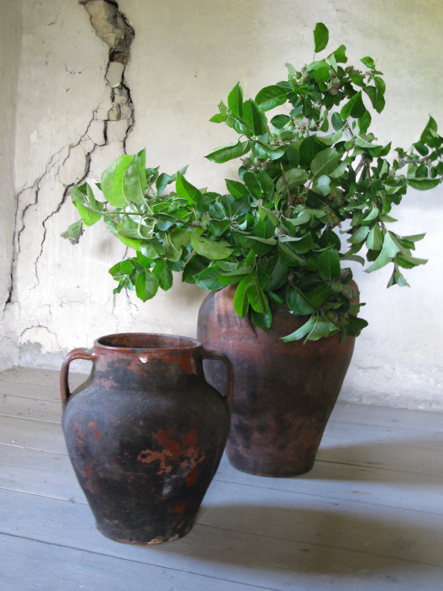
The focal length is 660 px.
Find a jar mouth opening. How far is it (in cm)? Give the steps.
Position in the image: (147, 342)
Edges: (95, 341), (201, 343)
Size in pixels = √((201 - 95)² + (343 - 341)²) = 106 px
Real size ≈ 16.8 cm
Distance = focal length · real size / size in pixels = 660 · 16.8 / 106 = 104.6 cm
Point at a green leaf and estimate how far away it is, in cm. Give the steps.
Position in the image: (136, 179)
Edges: (133, 203), (142, 150)
Size in pixels = √((142 - 133)² + (203 - 150)²) = 54 px
Real size ≈ 7.8 cm
Distance = focal length · real size / size in pixels = 660 · 7.8 / 54 = 95.3 cm
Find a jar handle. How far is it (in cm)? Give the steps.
Position in the image: (65, 369)
Edges: (62, 409), (83, 347)
Size in pixels = √((83 - 62)² + (409 - 347)²) = 65 px
Real size ≈ 9.6 cm
Distance = focal length · real size / size in pixels = 660 · 9.6 / 65 = 97.5 cm
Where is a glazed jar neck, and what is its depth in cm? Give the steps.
Position in the image: (147, 368)
Edges: (95, 367), (201, 369)
Size in pixels = √((201 - 95)² + (369 - 367)²) = 106 px
Real size ≈ 15.0 cm
Distance = focal length · real size / size in pixels = 660 · 15.0 / 106 = 93.4 cm
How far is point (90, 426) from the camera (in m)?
0.905
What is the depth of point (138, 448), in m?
0.889
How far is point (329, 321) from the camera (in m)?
1.083
